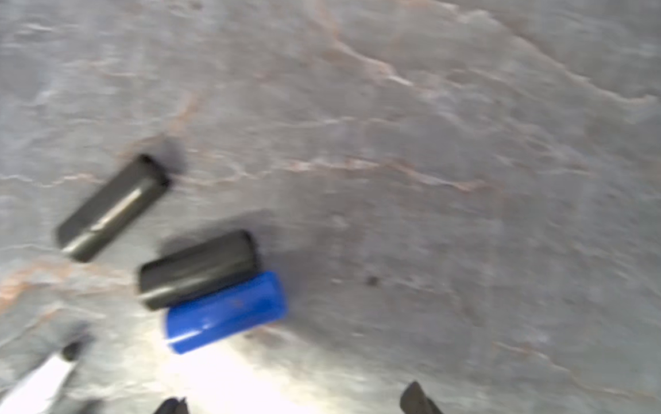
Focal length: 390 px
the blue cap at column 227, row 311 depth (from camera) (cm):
10.8
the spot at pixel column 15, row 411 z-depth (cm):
11.3
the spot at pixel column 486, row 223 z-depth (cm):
11.5
